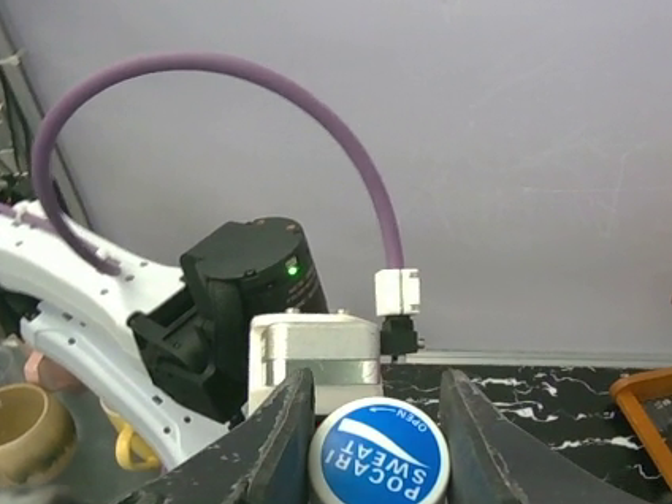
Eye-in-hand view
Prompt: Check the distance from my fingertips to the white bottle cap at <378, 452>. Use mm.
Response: That's about 29 millimetres.

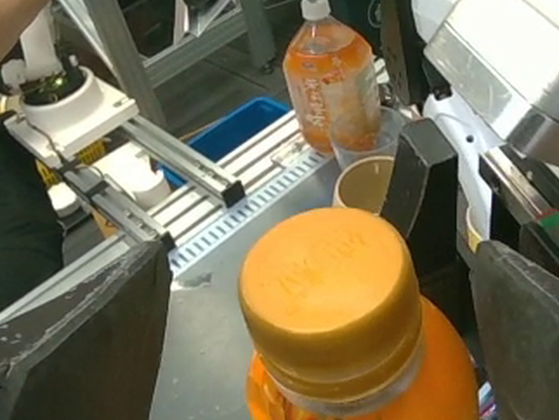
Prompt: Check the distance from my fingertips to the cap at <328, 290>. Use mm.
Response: That's about 13 millimetres.

